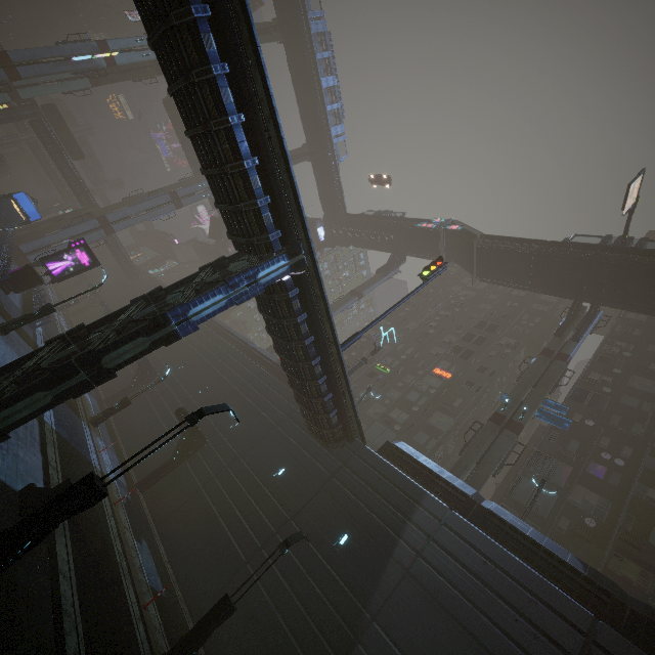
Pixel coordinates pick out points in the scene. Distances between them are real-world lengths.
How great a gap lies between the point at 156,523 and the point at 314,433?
10.9 metres

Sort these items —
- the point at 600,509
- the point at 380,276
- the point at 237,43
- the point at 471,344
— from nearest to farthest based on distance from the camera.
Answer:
the point at 237,43
the point at 600,509
the point at 471,344
the point at 380,276

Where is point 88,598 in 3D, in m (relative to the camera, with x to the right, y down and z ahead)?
(-6.76, 7.66, 9.27)

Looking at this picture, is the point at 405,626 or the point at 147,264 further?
the point at 147,264

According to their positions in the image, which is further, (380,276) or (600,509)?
(380,276)

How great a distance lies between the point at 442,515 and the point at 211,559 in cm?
1224

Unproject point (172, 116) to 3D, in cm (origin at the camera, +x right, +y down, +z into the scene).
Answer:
(-2468, -3364, 5212)

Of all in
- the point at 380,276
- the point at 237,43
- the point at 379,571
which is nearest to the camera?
the point at 237,43

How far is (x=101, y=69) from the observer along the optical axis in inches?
1391

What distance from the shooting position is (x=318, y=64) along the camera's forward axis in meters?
44.7

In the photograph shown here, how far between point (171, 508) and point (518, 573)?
1886 centimetres

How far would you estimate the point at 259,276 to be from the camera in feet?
43.1

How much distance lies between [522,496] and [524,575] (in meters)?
13.5

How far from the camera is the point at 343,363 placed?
17.0 m

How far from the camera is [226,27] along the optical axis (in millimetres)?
9742

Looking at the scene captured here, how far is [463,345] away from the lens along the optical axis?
132ft

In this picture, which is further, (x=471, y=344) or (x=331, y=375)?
(x=471, y=344)

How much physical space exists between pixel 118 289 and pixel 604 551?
69.9m

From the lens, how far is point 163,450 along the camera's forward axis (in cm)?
2430

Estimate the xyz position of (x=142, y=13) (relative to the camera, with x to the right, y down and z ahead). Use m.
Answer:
(-5.73, -9.73, 10.16)

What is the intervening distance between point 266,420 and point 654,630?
20.9 metres

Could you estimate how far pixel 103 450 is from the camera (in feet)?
65.3

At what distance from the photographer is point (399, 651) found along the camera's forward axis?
13.0 metres
